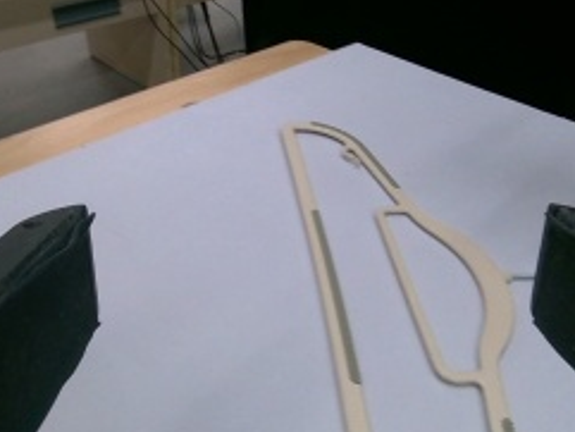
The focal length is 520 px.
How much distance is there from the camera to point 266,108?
0.525m

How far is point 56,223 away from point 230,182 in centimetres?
34.1

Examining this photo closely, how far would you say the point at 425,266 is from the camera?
0.360 meters

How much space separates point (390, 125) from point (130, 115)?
26.9cm

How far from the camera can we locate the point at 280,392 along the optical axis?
27.8cm

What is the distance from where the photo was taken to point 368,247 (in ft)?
1.222

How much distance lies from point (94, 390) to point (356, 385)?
0.459ft

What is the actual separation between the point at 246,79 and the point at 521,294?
0.403 meters

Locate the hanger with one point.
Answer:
(495, 294)

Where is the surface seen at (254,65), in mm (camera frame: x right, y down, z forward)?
(-43, -192, 653)

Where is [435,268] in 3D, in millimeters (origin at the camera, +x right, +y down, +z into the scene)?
(100, 35, 359)

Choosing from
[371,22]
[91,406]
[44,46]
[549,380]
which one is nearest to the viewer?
[91,406]

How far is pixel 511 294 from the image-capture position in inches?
13.44

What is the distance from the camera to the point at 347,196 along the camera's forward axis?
1.372 feet

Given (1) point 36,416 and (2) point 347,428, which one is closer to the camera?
(1) point 36,416

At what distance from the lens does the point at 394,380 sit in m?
0.288

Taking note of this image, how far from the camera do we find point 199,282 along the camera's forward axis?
13.19 inches

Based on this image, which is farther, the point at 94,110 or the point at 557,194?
the point at 94,110
